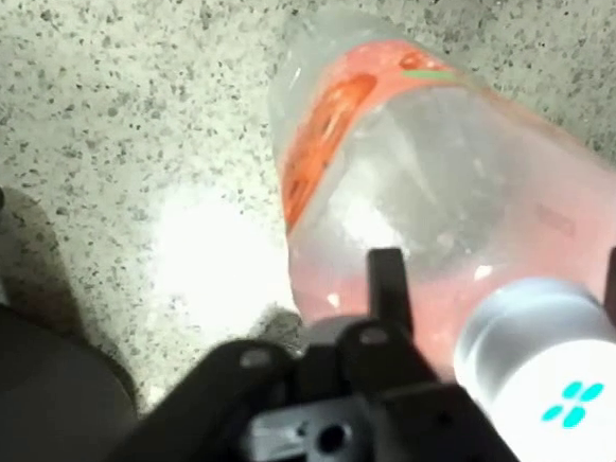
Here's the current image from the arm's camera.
Given the bottle near (x=433, y=170) and the surface at (x=507, y=10), return the one farther from the camera. Reply in plain English.
The surface at (x=507, y=10) is the farther one.
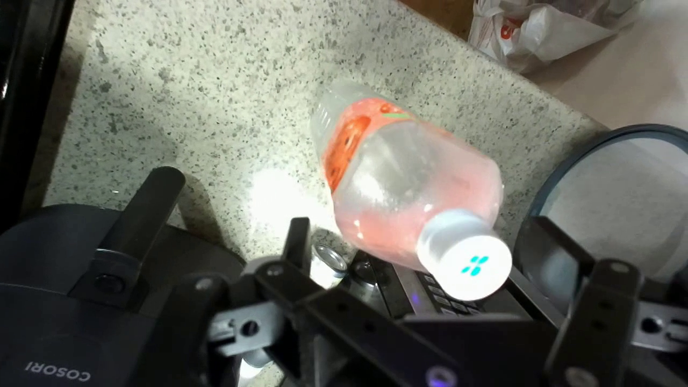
Given the flat round lid near (x=617, y=204) and the surface at (x=7, y=166), return the one farther from the camera. Reply in plain English.
The flat round lid near (x=617, y=204) is the farther one.
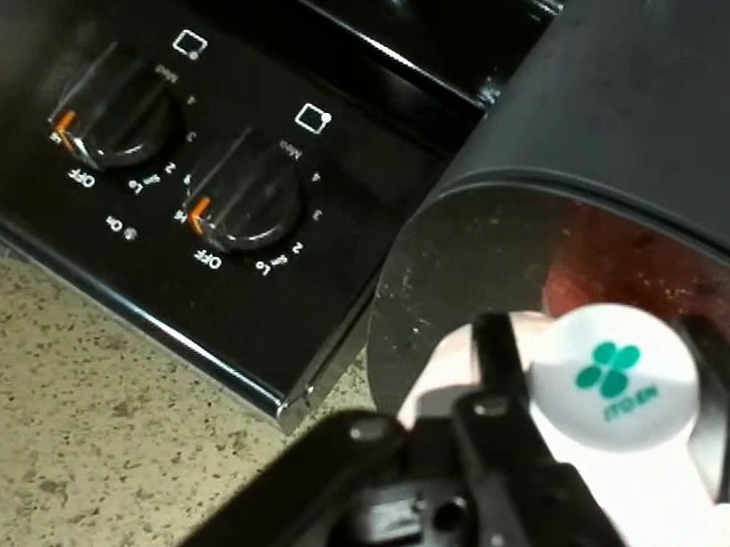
Given the surface at (x=419, y=496) and the white cap near (x=612, y=376), return the one farther from the camera. Reply in plain English.
The white cap near (x=612, y=376) is the farther one.
